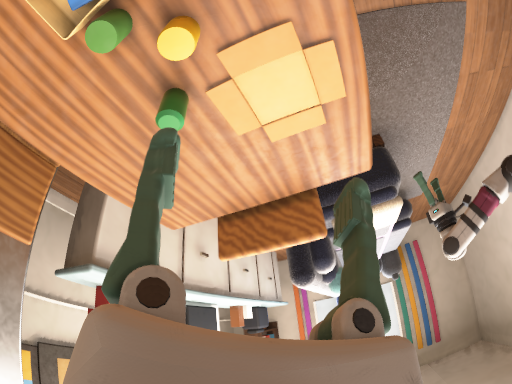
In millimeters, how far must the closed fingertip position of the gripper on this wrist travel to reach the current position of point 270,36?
309

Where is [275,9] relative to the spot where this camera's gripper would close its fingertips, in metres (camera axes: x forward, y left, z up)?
(0.149, -0.027, 0.280)

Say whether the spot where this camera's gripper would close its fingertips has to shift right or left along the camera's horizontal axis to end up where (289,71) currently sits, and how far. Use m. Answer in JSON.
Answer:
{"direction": "right", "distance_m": 0.058}

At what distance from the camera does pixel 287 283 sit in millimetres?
4228

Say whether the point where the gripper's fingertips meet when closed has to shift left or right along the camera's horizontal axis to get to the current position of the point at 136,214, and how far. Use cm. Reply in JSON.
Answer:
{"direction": "left", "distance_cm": 4.7}

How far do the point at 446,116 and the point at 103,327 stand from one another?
2.273 meters

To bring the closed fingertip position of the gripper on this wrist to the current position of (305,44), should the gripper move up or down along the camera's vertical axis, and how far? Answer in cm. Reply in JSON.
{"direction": "up", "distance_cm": 25.0}

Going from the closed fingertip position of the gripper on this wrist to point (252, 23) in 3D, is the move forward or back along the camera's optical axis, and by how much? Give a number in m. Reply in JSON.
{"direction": "forward", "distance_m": 0.168}

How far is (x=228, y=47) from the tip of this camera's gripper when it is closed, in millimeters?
308

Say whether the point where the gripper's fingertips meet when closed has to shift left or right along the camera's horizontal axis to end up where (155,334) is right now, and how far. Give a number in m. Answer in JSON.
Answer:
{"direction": "left", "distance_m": 0.024}

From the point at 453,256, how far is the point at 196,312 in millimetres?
1872

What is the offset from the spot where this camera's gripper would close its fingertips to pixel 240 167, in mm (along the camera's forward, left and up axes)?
(493, 48, 56)

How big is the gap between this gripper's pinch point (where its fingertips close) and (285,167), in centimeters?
52.1

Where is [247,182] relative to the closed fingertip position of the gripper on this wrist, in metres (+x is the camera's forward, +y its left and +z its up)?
(0.558, 0.031, 0.017)

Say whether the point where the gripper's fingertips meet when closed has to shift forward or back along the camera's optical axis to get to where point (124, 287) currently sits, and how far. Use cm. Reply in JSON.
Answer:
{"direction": "back", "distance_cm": 8.5}

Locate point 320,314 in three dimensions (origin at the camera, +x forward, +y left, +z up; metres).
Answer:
(3.641, -1.176, -2.233)

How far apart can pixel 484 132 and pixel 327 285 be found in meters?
2.443

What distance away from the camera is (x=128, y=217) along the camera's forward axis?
4.271 ft

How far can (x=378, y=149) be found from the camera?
149.8cm

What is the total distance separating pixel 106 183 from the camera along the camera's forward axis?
0.616 metres
